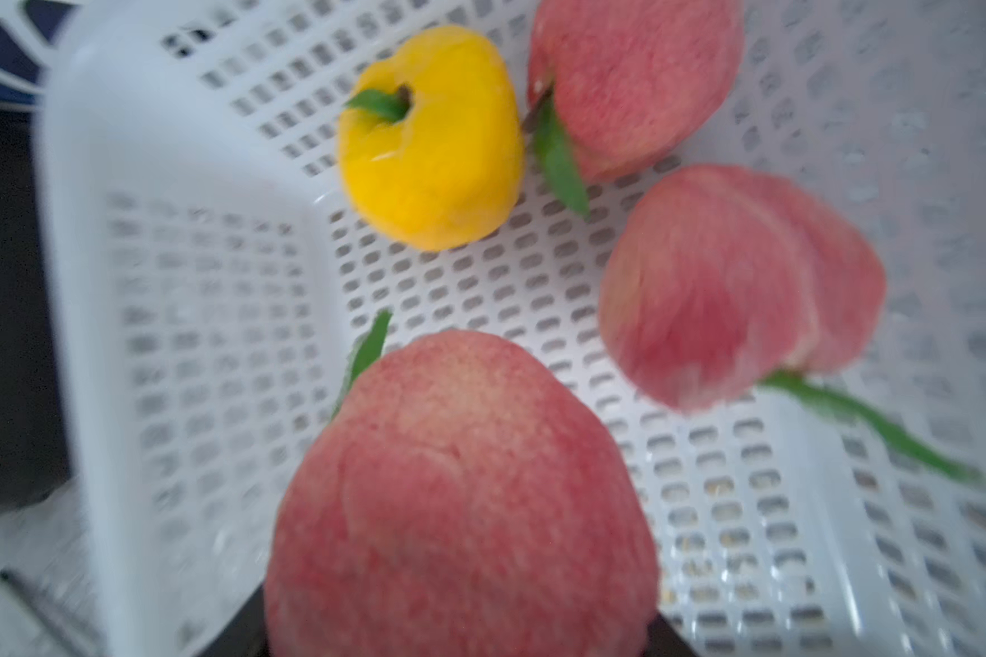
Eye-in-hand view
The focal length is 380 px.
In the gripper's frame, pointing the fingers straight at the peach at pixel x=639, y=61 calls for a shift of 0.058 metres to the right and 0.105 metres up.
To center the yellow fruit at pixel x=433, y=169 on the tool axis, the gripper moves 0.007 metres to the left and 0.075 metres up.
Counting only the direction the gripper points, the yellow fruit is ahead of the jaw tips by 0.083 metres.
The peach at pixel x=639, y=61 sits 0.116 metres from the camera.
